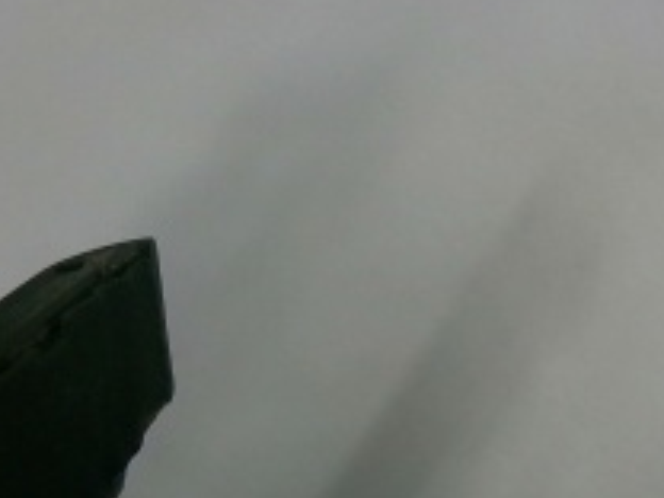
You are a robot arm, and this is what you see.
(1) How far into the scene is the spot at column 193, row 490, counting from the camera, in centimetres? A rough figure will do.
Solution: 21 cm.
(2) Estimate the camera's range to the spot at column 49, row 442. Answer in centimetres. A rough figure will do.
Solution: 7 cm.
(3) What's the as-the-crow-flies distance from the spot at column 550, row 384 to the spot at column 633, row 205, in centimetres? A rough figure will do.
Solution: 7 cm.
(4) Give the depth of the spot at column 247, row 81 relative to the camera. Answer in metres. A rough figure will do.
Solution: 0.24 m.
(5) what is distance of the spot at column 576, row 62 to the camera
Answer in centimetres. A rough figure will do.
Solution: 24 cm.
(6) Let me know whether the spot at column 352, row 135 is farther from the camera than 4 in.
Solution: Yes.
